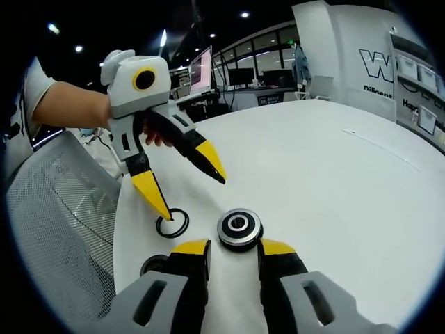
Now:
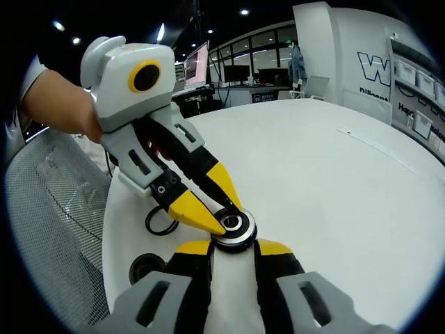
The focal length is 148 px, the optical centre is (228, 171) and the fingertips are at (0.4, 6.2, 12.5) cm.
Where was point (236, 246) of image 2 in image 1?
[242, 246]
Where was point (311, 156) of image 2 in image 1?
[316, 157]
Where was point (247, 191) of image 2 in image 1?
[254, 193]
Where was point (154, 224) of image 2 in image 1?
[164, 227]
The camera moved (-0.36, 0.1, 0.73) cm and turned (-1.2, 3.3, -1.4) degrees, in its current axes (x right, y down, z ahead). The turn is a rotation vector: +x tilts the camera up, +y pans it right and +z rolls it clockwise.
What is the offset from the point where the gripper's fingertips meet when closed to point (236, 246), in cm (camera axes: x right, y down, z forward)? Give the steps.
Match in image 1: (242, 246)
Lens distortion: small
With the camera's turn undone = (242, 246) rotated by (1.2, -3.3, 1.4) degrees = (232, 242)
Disparity in x = 232 - 236 = -4 px, too small to triangulate
Depth ≈ 11.3 cm
Right of the camera ≈ 0.7 cm
Down from the camera ≈ 6.3 cm
From the fingertips = (right, down, depth) - fingertips = (0.7, 6.3, 11.3) - (0.4, 6.2, 12.5) = (0.3, 0.1, -1.2) cm
Between the fingers? yes
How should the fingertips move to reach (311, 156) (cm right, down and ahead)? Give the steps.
Match in image 1: (316, 157)
Lens distortion: too large to triangulate
Depth ≈ 23.5 cm
Right of the camera ≈ 14.9 cm
Down from the camera ≈ -2.8 cm
From the fingertips = (right, down, depth) - fingertips = (14.9, -2.8, 23.5) - (0.4, 6.2, 12.5) = (14.5, -9.0, 11.0) cm
Between the fingers? no
